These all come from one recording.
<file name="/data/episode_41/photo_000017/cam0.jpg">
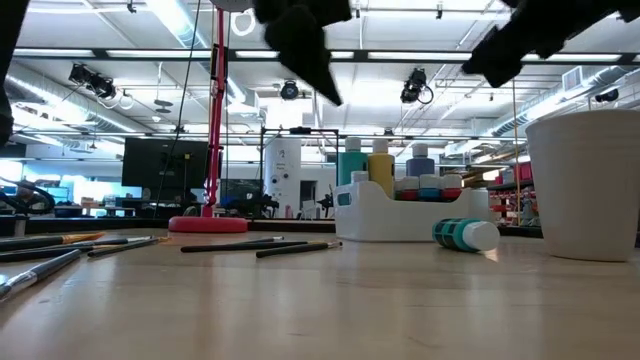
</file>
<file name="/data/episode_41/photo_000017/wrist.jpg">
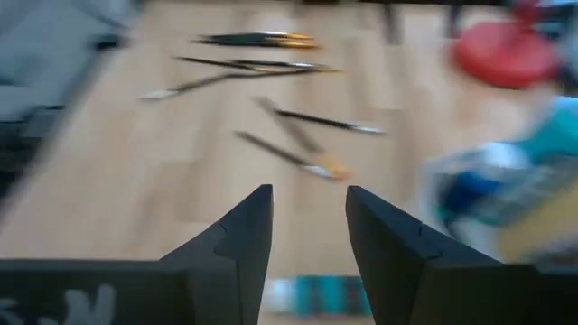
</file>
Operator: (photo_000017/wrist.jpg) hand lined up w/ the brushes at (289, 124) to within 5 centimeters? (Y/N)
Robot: Y
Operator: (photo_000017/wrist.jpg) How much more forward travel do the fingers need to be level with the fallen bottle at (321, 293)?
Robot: 9.2 centimeters
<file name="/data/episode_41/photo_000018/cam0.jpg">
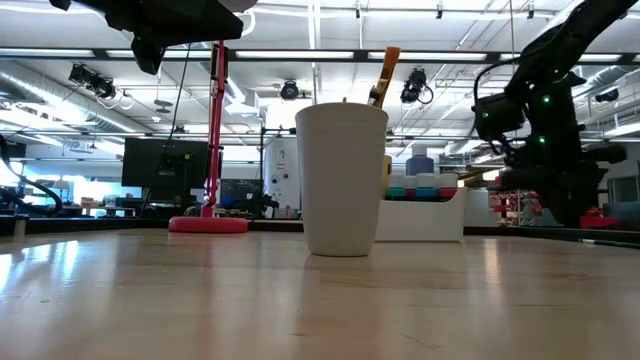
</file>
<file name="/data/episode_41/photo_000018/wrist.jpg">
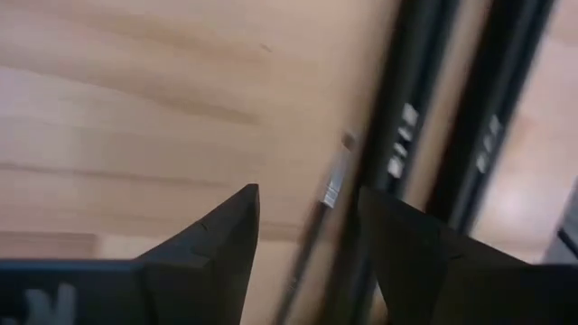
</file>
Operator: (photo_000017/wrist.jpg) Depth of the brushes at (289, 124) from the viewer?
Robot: 39.2 centimeters
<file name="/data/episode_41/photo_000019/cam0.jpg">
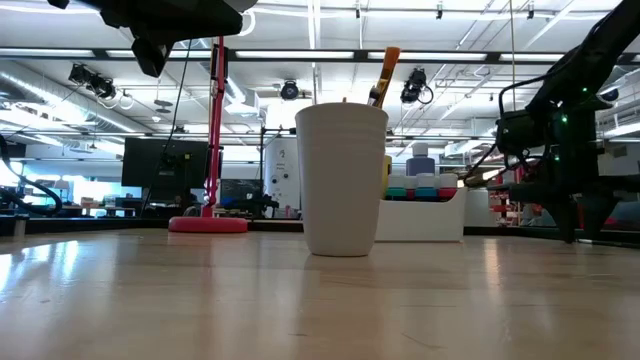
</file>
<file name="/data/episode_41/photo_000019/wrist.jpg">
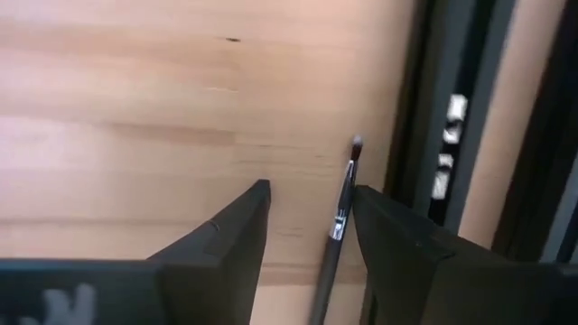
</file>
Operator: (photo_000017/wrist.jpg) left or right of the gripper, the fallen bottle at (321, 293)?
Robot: right
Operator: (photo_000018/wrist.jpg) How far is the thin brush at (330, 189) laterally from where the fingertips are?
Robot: right 1.2 centimeters
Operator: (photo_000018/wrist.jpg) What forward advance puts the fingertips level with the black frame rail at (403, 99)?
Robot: 4.3 centimeters
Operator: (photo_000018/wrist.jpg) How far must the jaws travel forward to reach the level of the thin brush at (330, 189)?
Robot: 4.2 centimeters
